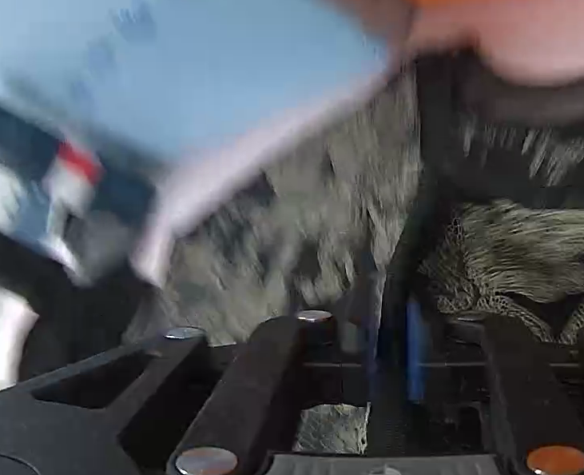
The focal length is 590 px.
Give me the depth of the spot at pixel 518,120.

0.224m

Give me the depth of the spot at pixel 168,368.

0.082m

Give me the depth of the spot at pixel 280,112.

0.415m

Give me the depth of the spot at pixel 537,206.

0.213m

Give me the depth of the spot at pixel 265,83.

0.387m

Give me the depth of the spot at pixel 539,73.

0.222m

